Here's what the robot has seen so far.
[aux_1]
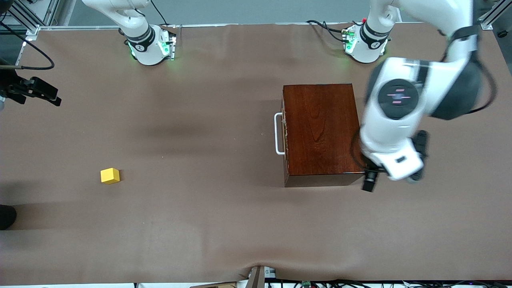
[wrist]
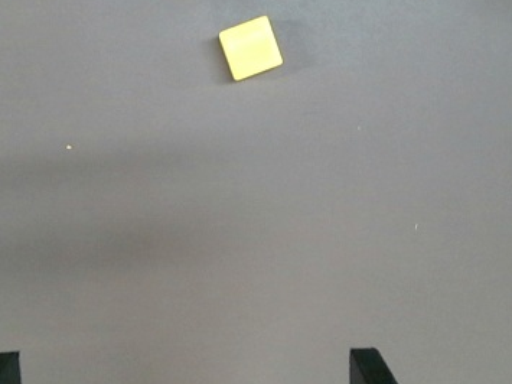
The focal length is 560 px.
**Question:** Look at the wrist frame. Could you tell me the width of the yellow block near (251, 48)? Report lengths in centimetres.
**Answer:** around 5.5 centimetres

